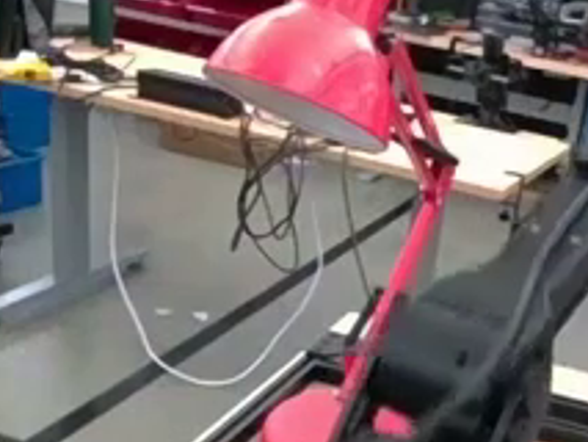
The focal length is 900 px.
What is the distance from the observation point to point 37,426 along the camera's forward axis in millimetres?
2432

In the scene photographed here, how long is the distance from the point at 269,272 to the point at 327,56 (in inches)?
118.46

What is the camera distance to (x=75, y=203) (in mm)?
3145

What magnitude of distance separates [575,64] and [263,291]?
5.965 ft

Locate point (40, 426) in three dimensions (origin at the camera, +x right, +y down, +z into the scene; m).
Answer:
(-0.629, 0.530, 2.432)

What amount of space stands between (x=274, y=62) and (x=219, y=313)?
8.709 feet

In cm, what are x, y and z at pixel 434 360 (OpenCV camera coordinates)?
(6.0, 5.9, 37.9)

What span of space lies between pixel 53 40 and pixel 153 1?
2501mm

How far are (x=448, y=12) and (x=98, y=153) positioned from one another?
2.37m

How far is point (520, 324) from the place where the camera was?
1.257 feet

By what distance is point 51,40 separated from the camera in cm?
288.1

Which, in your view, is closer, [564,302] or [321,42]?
[564,302]

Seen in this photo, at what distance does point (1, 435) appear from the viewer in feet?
7.81

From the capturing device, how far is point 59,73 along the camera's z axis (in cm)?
256.3

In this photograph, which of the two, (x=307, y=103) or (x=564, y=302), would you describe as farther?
(x=307, y=103)

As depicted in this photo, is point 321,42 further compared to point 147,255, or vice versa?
point 147,255

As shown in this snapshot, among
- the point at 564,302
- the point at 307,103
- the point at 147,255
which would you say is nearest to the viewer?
the point at 564,302

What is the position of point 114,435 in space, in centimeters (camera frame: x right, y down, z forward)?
(-44.7, 55.2, 240.4)

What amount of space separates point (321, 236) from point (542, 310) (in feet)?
11.21

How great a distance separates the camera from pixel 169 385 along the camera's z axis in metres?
2.68

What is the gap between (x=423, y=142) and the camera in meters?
0.80

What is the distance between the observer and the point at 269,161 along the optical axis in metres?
2.30

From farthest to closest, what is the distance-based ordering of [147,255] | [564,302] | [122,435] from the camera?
[147,255] > [122,435] > [564,302]
